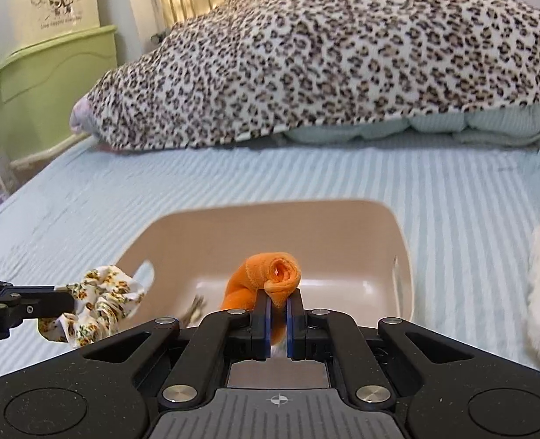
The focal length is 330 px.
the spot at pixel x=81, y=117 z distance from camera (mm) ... 930
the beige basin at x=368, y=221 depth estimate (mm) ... 347
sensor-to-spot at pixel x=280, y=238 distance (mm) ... 390
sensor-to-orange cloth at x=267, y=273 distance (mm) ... 125
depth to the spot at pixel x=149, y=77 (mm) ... 829
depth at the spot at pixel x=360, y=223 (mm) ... 353
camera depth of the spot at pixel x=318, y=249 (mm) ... 385
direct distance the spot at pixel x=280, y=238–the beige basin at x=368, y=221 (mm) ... 106
